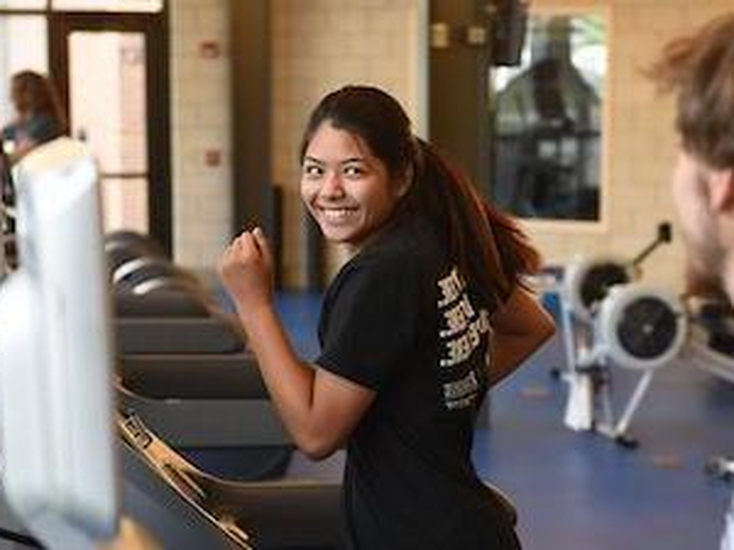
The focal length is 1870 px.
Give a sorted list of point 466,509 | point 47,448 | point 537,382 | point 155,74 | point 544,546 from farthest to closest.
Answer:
point 155,74 → point 537,382 → point 544,546 → point 466,509 → point 47,448

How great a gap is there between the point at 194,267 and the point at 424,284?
1005cm

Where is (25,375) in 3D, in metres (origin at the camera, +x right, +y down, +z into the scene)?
(-0.20, 0.06, 1.11)

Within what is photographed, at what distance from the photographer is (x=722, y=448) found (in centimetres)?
736

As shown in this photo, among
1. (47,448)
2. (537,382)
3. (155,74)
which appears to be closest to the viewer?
(47,448)

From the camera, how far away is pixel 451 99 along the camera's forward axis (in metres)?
7.82

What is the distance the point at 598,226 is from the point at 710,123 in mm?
10273

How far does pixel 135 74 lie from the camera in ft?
40.1

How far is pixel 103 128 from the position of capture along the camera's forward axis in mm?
12344

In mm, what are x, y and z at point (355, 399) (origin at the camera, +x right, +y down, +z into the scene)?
(-15, 172, 2582)

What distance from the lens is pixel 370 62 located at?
1215 centimetres

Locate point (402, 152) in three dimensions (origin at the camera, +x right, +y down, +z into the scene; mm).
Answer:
(53, -181, 2765)

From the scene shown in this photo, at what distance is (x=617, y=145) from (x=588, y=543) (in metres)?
5.89

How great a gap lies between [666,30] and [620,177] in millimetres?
947

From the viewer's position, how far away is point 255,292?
105 inches

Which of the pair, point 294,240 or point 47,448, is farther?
point 294,240

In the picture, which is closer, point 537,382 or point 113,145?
point 537,382

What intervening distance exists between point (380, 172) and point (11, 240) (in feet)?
7.98

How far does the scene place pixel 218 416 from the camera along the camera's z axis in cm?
512

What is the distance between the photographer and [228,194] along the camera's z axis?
1250cm

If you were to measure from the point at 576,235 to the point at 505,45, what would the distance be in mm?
3980

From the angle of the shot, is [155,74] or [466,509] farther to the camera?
[155,74]

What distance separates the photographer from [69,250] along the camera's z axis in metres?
1.11
